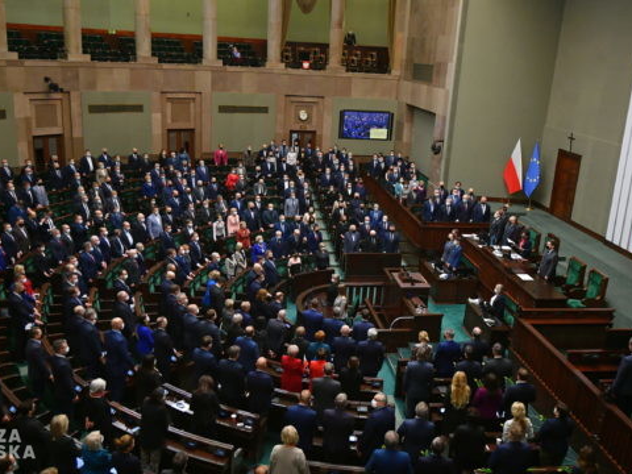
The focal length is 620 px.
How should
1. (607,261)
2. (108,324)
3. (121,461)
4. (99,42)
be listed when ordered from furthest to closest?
(99,42) → (607,261) → (108,324) → (121,461)

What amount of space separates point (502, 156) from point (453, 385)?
1346 centimetres

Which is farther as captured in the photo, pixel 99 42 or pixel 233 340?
pixel 99 42

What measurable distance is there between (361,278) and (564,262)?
15.3ft

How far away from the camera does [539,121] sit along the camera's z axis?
19.1 metres

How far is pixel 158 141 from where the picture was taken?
2205cm

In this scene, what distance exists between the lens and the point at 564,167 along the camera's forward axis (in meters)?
17.6

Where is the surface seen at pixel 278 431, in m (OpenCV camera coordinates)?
(-0.48, 2.52, 8.01)

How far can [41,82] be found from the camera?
62.3 feet

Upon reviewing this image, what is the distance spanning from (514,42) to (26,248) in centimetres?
1456

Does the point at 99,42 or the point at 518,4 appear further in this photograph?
the point at 99,42

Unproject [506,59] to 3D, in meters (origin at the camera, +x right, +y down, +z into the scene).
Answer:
(5.75, -5.35, 18.60)

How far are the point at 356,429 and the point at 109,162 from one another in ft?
43.0

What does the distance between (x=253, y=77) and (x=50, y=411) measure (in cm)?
1742

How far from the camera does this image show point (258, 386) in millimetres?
7308

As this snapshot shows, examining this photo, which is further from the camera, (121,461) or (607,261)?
(607,261)

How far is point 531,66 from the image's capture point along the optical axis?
18618 millimetres

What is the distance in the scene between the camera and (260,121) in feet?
77.2

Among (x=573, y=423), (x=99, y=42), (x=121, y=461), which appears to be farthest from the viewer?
(x=99, y=42)

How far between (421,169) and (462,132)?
3880 millimetres

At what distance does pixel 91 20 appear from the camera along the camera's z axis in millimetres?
22857

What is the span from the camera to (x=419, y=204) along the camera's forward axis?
17001mm

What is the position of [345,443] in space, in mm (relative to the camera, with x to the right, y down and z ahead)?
(324, 2249, 6735)
